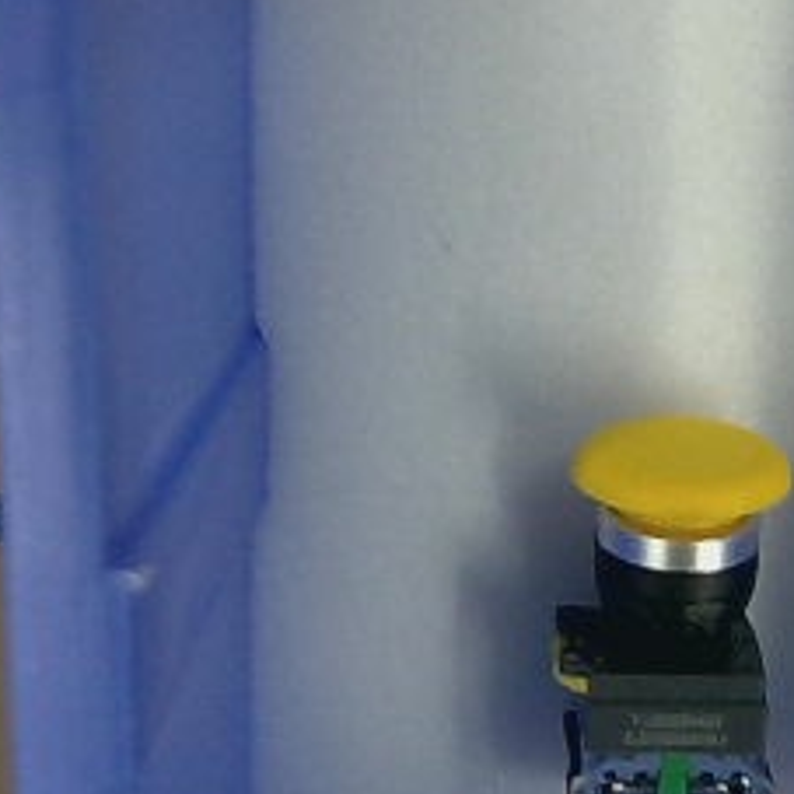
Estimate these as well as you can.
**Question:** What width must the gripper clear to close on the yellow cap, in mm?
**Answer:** around 42 mm

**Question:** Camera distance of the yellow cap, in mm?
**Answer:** around 316 mm

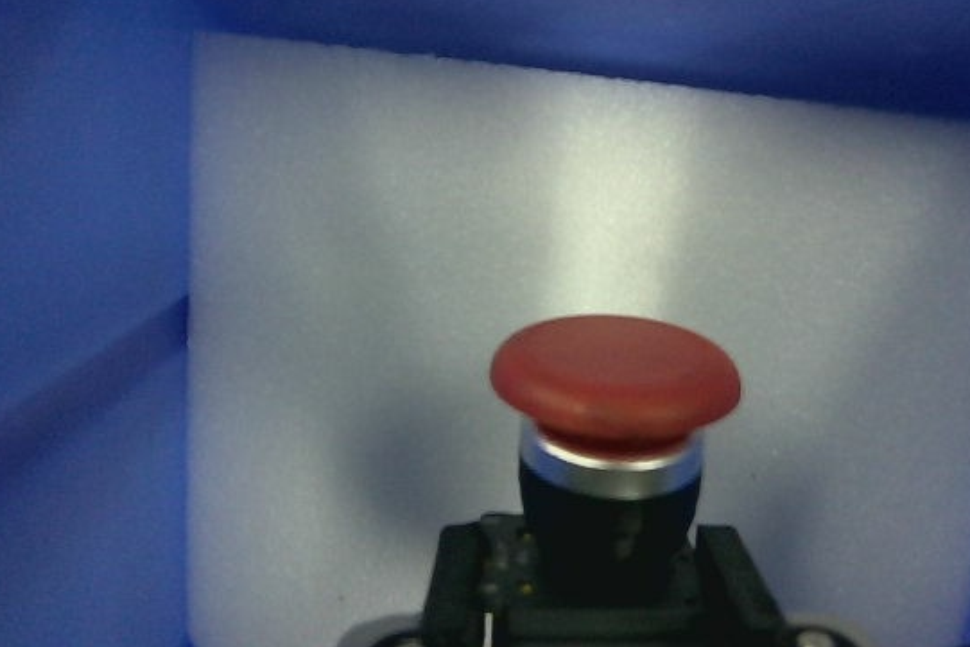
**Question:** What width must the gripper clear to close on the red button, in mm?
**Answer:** around 40 mm

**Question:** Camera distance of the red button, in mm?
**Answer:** around 129 mm

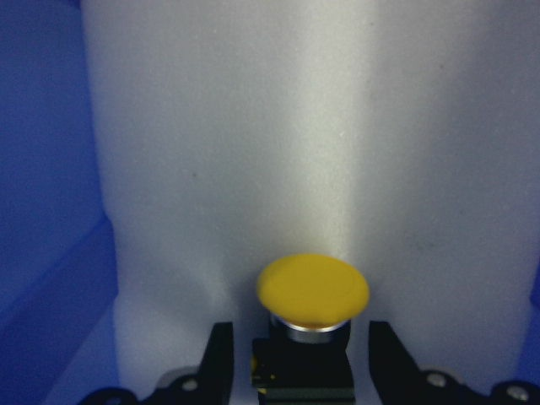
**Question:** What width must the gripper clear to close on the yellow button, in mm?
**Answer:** around 42 mm

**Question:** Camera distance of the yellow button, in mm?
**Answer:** around 145 mm

